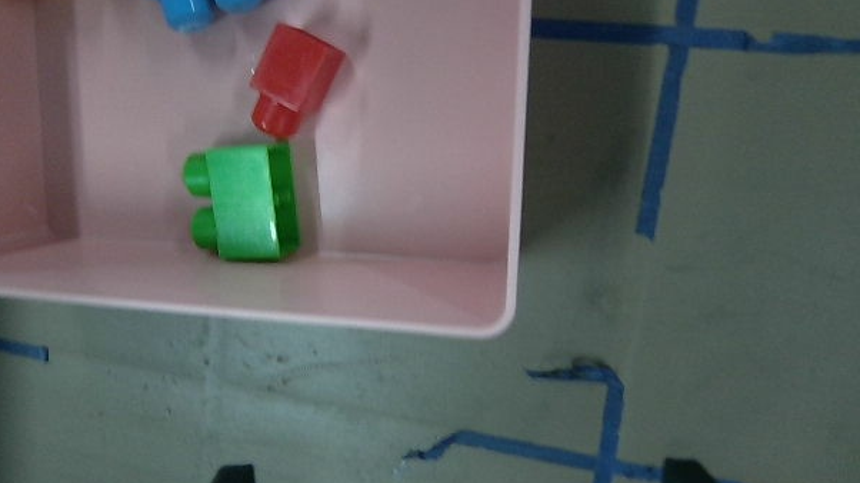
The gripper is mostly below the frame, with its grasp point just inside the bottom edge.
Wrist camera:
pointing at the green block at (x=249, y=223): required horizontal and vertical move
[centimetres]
9.9 centimetres left, then 4.3 centimetres up
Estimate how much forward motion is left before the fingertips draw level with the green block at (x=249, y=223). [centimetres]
approx. 21.3 centimetres
